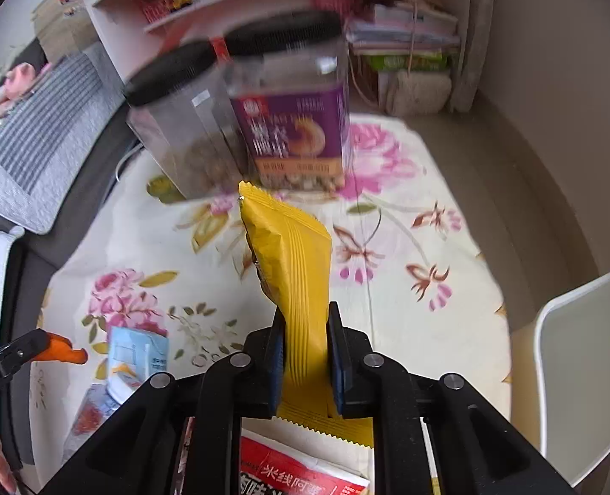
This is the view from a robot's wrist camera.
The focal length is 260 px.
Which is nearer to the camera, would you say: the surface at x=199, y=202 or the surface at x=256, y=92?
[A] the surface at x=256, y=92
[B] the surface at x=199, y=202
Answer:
A
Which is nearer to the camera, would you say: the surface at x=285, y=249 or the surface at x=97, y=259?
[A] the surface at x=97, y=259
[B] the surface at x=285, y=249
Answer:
B
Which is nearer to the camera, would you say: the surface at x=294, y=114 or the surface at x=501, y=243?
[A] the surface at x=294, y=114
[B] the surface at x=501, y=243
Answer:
A
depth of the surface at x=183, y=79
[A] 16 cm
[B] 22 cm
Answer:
A
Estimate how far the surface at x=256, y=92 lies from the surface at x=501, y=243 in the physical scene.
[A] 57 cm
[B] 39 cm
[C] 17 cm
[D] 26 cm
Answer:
A
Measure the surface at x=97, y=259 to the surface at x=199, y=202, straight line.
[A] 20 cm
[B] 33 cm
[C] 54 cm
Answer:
A
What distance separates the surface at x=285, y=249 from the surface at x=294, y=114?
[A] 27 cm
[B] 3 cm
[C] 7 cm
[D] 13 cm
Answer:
D
